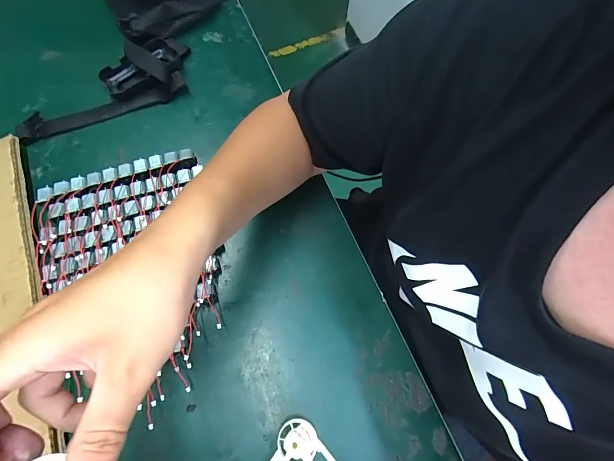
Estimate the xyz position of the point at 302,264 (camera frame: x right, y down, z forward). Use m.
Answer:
(-0.006, 0.043, 0.405)

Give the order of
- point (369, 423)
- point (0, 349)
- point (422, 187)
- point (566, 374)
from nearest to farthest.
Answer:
point (0, 349), point (566, 374), point (422, 187), point (369, 423)

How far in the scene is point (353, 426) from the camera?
0.346 meters

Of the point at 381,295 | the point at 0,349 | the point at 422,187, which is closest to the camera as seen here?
the point at 0,349

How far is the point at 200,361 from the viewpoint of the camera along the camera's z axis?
354 millimetres

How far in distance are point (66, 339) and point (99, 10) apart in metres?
0.554

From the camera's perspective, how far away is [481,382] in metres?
0.272

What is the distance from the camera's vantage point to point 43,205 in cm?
38.0

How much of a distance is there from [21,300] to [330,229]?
359 mm

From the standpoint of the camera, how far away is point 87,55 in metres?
0.471

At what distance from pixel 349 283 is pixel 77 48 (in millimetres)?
540

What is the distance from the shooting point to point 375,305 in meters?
0.393

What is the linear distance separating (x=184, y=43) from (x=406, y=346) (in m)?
0.524

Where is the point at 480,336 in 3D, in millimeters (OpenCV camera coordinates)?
(120, 73, 229)

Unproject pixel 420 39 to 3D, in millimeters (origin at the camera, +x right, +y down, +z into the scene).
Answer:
(77, -130, 221)

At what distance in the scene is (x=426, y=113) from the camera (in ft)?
0.738

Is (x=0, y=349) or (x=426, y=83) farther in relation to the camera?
(x=426, y=83)

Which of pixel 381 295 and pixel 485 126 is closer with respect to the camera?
pixel 485 126

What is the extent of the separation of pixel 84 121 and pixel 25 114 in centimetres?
8.0

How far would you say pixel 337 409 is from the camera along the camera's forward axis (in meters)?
0.351

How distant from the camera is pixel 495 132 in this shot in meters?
0.192

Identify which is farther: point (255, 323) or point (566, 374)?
point (255, 323)

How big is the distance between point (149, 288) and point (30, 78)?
506mm
